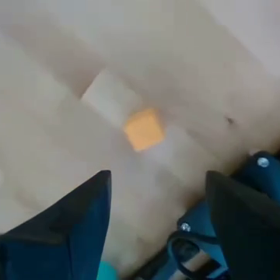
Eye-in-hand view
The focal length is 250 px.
Is the small orange block located at (144, 129) still farther away than 8 cm along the line the tool tip is pointing?
(1) Yes
(2) No
-> (1) Yes
L/R offset to the small orange block located at (144, 129) from the tips?
-> left: 0.3 cm
